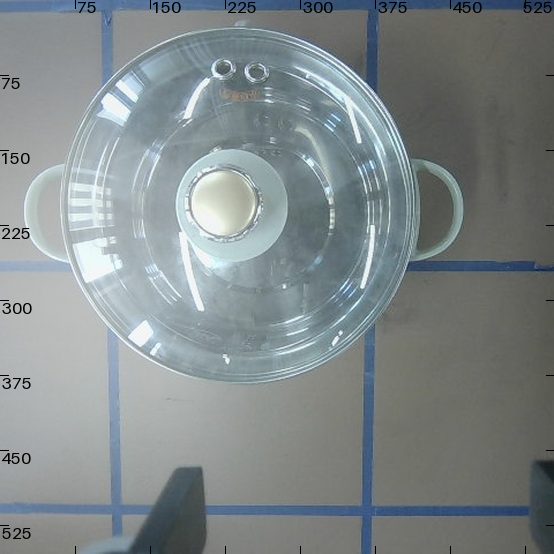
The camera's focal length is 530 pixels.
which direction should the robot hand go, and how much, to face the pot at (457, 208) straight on Move the gripper 79 mm right and 86 mm up.
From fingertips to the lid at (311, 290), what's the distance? 278 mm.
